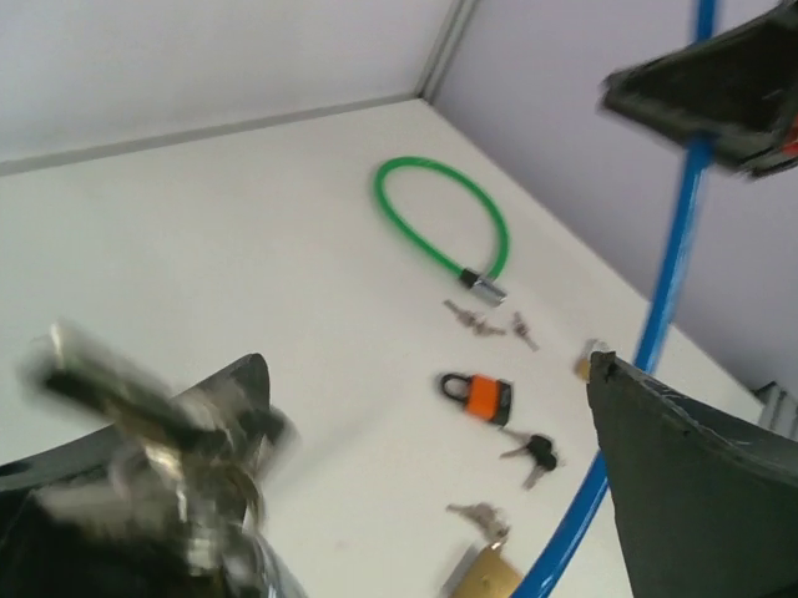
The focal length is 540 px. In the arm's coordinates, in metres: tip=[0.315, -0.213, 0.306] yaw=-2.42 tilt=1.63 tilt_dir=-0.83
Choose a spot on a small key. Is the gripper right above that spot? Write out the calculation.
Small key: at (536, 447)
Spot straight below the gripper: below the image
Gap right in the image ≈ 0.225 m
Gap up in the image ≈ 0.163 m
Image right, in the arm's axes = (cos(yaw), sin(yaw)) = (cos(-2.42), sin(-2.42)) = (-0.751, -0.661)
Image up, in the arm's axes = (-sin(yaw), cos(yaw)) = (0.661, -0.751)
Move = gap right × image right + gap up × image up = 0.225 × (-0.751, -0.661) + 0.163 × (0.661, -0.751) = (-0.061, -0.271) m
New position = tip + move = (0.315, -0.213) + (-0.061, -0.271) = (0.254, -0.484) m
Length of the move = √((-0.061)² + (-0.271)²) = 0.278 m
Lined up (within 0.02 m)? 0.278 ≥ 0.02, so no
